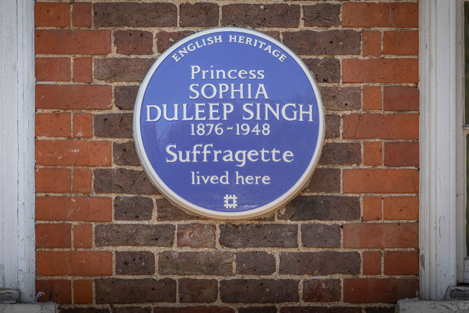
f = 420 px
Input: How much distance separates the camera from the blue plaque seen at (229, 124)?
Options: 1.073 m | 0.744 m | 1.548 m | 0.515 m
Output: 1.073 m
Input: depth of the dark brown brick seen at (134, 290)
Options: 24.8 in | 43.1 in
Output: 43.1 in
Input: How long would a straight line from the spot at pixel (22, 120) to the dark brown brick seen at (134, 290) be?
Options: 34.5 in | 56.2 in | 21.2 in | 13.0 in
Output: 21.2 in
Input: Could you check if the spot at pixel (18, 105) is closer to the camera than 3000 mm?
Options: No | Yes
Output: Yes
